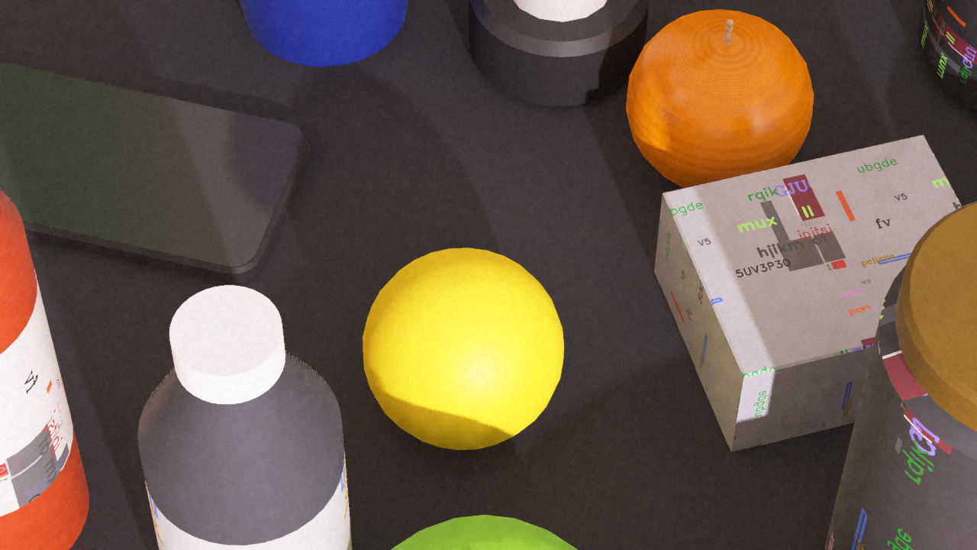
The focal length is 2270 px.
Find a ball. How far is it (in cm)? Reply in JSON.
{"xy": [462, 348], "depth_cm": 71.7}
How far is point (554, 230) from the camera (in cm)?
82.4
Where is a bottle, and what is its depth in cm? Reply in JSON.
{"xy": [242, 435], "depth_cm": 61.3}
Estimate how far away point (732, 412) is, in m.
0.753
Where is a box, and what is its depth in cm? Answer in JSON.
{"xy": [794, 280], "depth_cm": 75.3}
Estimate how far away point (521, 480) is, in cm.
75.9
